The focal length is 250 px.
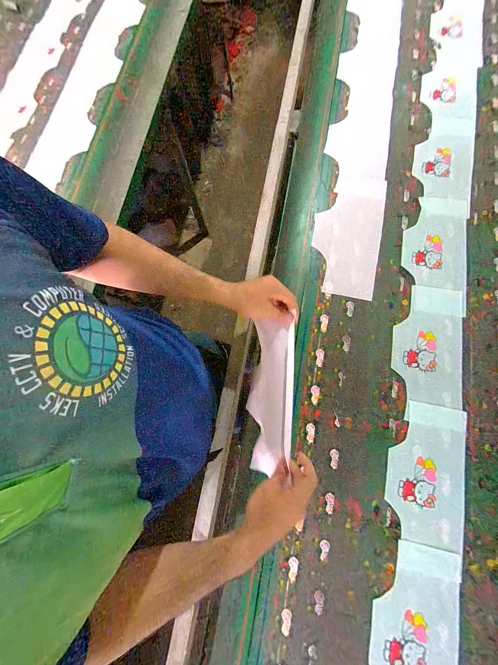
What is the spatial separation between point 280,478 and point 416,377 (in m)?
0.342

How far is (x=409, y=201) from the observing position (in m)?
0.611

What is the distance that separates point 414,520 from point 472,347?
1.185 ft

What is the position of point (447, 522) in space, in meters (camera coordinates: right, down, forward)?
(0.363, 0.348, 0.455)

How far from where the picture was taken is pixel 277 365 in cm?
50.7

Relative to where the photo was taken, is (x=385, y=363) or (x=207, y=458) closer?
(x=207, y=458)

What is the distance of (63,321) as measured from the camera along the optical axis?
18.1 cm

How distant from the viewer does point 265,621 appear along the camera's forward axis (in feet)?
1.420

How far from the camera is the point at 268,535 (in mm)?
365

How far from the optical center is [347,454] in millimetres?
486

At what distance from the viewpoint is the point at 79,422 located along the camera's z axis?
0.189m

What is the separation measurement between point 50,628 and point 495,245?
90.4cm

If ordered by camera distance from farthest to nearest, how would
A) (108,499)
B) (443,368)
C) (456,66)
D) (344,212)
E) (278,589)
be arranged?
(456,66)
(344,212)
(443,368)
(278,589)
(108,499)

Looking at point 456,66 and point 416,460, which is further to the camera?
point 456,66

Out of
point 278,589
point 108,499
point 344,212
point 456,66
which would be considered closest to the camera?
point 108,499

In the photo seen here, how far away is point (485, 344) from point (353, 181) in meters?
0.483

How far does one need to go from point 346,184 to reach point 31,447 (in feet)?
2.472

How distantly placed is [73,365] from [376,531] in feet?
1.865

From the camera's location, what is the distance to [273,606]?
0.435 metres

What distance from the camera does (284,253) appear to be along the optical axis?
600 mm

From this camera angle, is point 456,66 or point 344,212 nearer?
point 344,212

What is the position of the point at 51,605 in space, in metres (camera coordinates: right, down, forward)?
(-0.138, 0.192, 0.174)

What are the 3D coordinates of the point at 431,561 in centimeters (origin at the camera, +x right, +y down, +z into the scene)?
(32.4, 40.5, 44.0)
